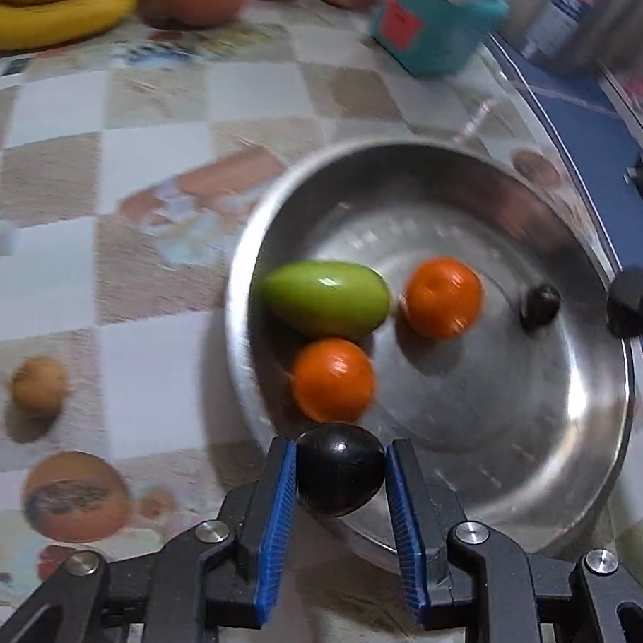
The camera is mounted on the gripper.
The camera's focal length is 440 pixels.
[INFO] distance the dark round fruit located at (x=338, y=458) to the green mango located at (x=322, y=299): 8.1 centimetres.
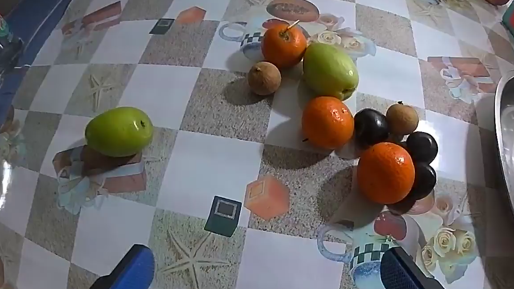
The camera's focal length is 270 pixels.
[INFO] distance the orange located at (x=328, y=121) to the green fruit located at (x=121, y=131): 14.1 centimetres.
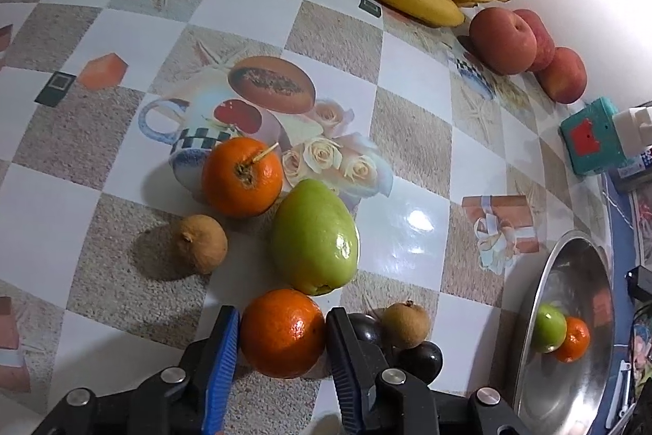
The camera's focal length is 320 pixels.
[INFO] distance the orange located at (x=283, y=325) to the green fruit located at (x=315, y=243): 3.6 centimetres.
